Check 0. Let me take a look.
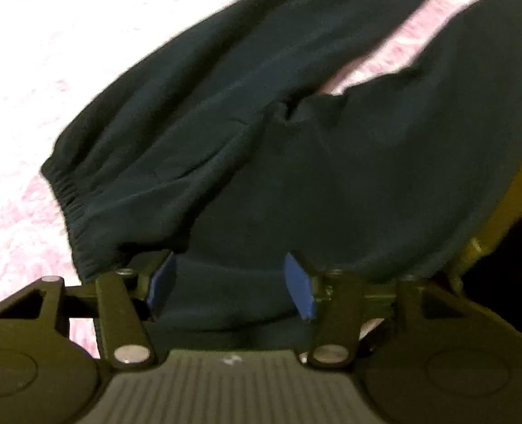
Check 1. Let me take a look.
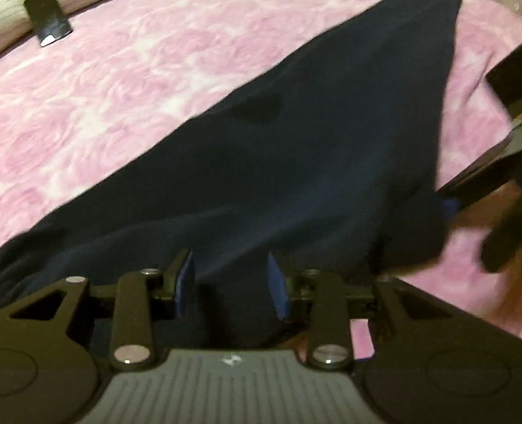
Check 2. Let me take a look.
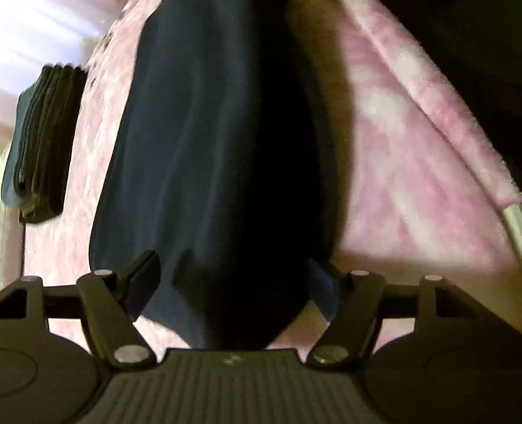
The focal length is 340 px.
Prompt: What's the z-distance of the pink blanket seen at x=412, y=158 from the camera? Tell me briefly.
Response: Approximately 15.6 centimetres.

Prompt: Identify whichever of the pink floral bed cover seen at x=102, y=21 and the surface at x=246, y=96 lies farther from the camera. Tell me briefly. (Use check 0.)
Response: I think the pink floral bed cover seen at x=102, y=21.

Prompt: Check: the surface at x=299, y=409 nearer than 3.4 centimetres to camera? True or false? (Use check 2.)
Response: False.

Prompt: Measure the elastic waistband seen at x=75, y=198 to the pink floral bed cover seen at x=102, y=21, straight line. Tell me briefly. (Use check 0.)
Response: roughly 29.1 centimetres

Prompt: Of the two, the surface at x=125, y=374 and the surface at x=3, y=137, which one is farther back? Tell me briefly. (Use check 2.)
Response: It's the surface at x=3, y=137.

